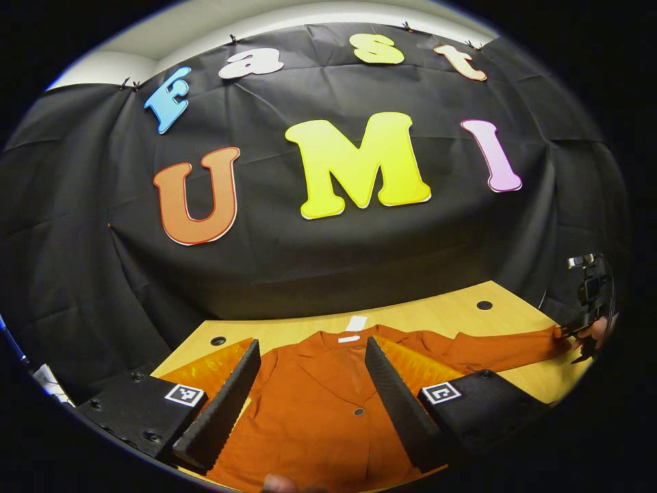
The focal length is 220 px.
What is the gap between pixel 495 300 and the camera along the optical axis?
528 mm

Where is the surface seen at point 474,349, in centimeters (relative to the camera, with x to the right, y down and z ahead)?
(34.2, 26.3, 36.8)

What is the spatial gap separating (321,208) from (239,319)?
1.732 ft

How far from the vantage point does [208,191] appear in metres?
0.554

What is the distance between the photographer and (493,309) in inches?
19.44

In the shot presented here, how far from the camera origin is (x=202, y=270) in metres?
0.602

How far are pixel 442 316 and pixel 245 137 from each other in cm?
81.5

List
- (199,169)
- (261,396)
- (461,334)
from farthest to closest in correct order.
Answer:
(199,169), (461,334), (261,396)

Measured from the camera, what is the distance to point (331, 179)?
54.1 centimetres

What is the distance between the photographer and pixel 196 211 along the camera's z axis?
56.1cm

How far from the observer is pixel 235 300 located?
66.0 cm

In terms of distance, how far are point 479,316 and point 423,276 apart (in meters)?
0.229

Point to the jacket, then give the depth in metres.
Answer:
(324, 418), 0.259 metres

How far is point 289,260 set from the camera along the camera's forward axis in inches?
23.47

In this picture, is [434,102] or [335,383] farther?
[434,102]

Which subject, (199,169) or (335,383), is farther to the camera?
(199,169)

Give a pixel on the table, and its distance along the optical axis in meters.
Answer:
(427, 318), 0.553 meters

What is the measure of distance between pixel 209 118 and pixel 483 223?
36.83 inches

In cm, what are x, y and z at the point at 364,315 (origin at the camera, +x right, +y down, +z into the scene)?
(11.3, 24.0, 64.1)
